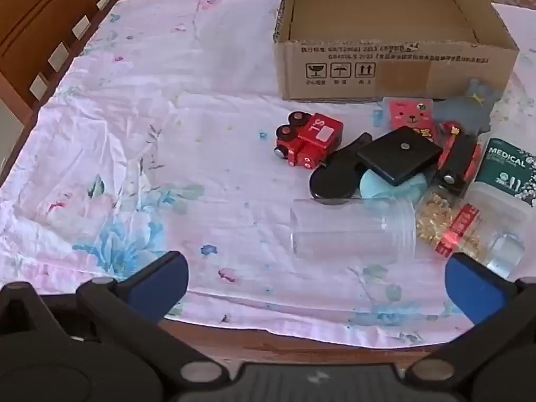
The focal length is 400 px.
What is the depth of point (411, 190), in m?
0.322
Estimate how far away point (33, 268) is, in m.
0.286
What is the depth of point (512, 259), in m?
0.259
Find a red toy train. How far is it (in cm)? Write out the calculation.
Location: (308, 139)
Endpoints: (276, 133), (337, 146)
Span in pixels = sqrt((337 - 276)^2 + (146 - 133)^2) = 62 px
Real span ≈ 5.6 cm
Distance from the camera = focal length * real span / span in pixels = 400 * 5.6 / 62 = 36.1 cm
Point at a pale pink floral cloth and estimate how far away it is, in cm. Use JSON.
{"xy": [146, 156], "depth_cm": 36.3}
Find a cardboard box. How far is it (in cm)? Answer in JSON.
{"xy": [364, 27], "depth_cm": 48.1}
